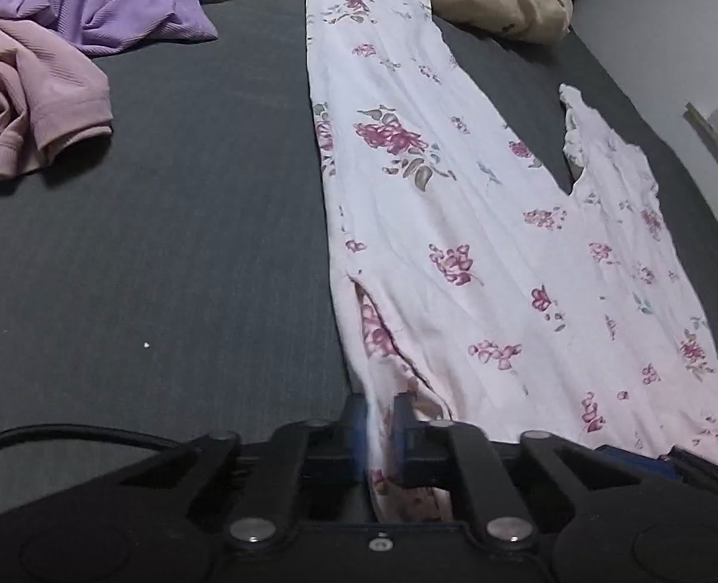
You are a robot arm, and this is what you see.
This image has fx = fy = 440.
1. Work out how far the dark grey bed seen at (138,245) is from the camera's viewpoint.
0.165 m.
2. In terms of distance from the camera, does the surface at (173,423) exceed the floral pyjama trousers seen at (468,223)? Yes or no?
No.
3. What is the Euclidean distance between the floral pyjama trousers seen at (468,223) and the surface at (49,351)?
0.225 m.
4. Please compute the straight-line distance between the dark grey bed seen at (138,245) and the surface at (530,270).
0.230 m.
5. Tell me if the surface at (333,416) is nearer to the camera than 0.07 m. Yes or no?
No.
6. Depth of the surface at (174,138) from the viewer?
0.204 m.
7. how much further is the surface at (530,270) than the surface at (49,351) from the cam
0.147 m.
